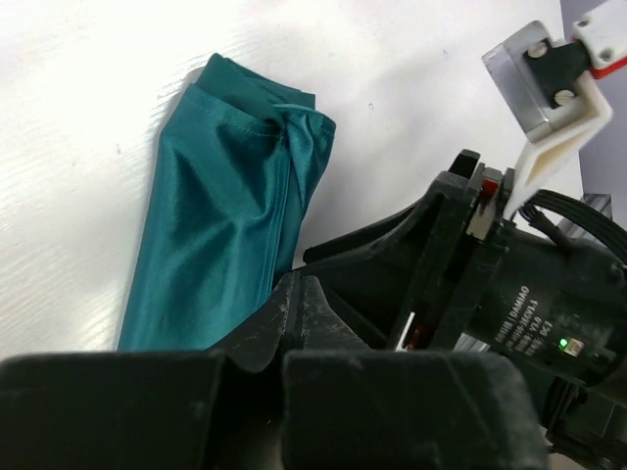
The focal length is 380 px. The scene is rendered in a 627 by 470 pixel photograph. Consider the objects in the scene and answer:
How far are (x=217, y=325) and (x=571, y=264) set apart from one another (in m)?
0.18

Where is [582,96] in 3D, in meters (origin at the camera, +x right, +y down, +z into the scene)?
(0.093, -0.050, 0.132)

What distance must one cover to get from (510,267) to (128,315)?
18.2 centimetres

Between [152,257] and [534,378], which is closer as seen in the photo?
[152,257]

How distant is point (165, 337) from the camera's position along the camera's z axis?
0.20 m

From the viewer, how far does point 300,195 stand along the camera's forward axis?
244 millimetres

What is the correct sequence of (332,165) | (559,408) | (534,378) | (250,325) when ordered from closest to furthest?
(250,325), (332,165), (559,408), (534,378)

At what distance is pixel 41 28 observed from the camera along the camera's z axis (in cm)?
16.3

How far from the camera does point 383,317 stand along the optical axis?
7.24 inches

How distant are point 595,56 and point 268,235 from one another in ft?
0.57

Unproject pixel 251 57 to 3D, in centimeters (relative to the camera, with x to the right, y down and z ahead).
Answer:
(-3.7, -10.4, 21.6)

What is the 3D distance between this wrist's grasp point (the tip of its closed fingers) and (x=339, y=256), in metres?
0.05

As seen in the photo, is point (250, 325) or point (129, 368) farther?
point (250, 325)

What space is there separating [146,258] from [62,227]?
1.56 inches

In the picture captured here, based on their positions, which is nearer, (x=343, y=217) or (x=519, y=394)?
(x=519, y=394)

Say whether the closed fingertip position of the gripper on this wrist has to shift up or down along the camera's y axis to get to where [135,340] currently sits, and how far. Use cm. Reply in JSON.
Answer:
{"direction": "down", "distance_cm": 3.5}

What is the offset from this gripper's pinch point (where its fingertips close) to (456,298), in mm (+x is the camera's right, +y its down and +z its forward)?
(62, 7, 3)

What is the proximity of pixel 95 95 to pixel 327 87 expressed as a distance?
0.443ft

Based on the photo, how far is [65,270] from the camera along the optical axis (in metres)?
0.18

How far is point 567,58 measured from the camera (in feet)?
0.43

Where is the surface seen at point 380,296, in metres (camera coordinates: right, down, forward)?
(0.030, 0.026, 0.181)

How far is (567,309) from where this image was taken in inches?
5.94

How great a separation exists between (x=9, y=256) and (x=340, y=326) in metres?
0.16

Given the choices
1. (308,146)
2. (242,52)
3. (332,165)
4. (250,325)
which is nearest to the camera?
(250,325)

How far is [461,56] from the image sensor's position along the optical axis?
1.038 ft

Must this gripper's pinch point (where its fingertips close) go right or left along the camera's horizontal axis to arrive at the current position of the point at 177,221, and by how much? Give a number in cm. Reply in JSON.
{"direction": "left", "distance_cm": 6.7}

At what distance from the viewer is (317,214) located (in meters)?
0.26
